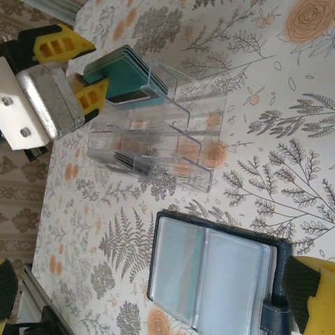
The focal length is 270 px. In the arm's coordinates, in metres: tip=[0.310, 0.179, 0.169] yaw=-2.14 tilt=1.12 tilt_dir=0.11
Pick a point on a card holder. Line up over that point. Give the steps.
Card holder: pixel (222, 279)
Spot straight below the gripper: (332, 263)
Error right in the image: about -0.087 m
Error up in the image: about -0.013 m
Image right, in the arm's axes = (cos(yaw), sin(yaw)) = (cos(-2.14), sin(-2.14)) = (-0.539, -0.842)
Image up, in the arm's axes = (-sin(yaw), cos(yaw)) = (0.842, -0.539)
Move = error right * image right + error up * image up = -0.087 * (-0.539, -0.842) + (-0.013) * (0.842, -0.539) = (0.036, 0.080) m
Target = tip + move = (0.310, 0.179) + (0.036, 0.080) = (0.346, 0.259) m
Distance to move = sqrt(0.036^2 + 0.080^2) = 0.088 m
Already lined up (within 0.02 m)? 0.088 >= 0.02, so no
